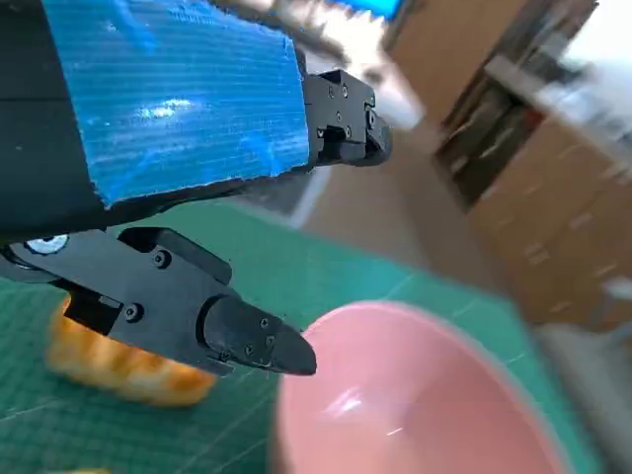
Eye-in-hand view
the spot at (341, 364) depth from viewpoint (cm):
29.9
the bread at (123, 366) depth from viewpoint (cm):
23.9
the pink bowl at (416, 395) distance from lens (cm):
32.0
